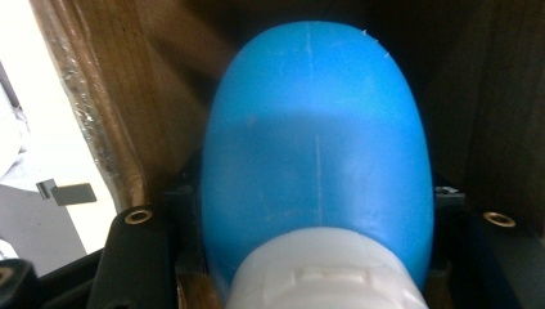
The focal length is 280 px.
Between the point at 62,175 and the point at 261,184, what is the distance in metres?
0.293

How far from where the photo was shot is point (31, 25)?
0.220 metres

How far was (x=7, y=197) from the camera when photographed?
108.0 cm

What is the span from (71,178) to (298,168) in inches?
11.60

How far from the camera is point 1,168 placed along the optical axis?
0.958 metres

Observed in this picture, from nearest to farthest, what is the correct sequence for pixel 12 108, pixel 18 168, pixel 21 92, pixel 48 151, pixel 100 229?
pixel 21 92
pixel 48 151
pixel 100 229
pixel 12 108
pixel 18 168

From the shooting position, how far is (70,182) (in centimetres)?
27.7

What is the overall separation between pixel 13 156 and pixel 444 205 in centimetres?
128.9

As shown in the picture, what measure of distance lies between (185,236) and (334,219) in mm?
43

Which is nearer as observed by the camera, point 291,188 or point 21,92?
point 291,188

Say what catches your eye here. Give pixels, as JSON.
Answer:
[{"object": "white cap", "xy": [324, 276]}, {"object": "blue plastic bottle", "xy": [314, 129]}]

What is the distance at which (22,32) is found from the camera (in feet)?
0.733

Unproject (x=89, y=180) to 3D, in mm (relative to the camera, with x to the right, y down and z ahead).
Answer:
(-181, 26, 273)

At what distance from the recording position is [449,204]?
7.6cm

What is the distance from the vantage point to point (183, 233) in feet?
0.261

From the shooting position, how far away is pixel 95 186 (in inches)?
10.84

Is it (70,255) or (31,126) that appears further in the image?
(70,255)

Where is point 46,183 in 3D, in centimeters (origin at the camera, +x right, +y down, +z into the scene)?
(-25.1, 3.2, 30.7)
